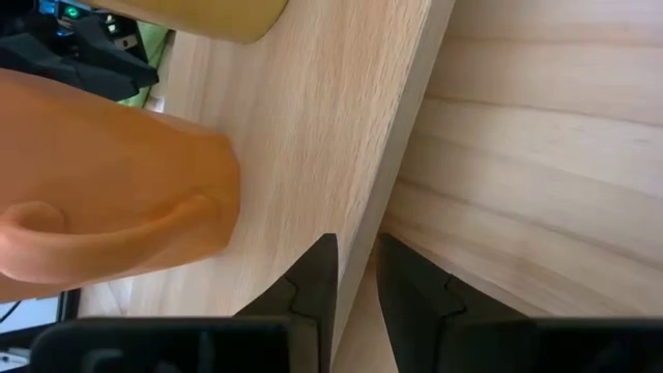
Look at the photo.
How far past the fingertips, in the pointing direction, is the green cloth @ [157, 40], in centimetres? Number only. 27.5
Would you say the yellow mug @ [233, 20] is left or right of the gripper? left
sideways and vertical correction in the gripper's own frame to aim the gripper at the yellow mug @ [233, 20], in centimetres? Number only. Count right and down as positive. (-5.3, -7.4)
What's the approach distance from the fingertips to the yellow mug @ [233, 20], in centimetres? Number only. 6.6
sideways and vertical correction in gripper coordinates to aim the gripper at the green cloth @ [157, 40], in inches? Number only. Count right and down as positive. (-7.4, -3.1)
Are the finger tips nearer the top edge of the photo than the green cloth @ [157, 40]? no
